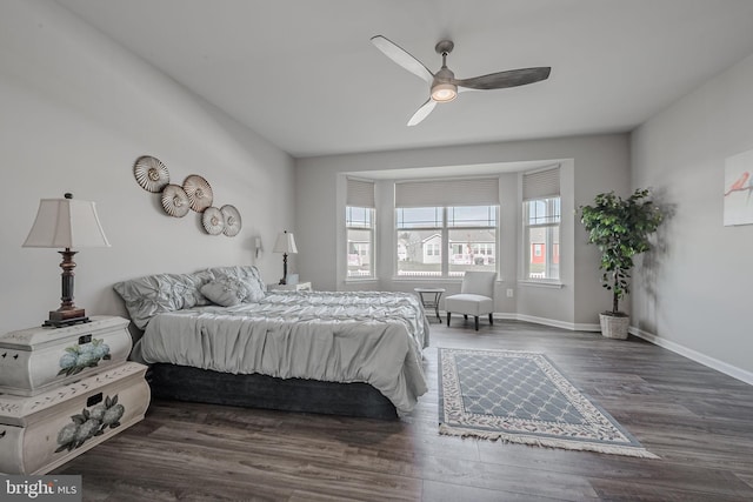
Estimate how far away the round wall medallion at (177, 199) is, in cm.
304.1
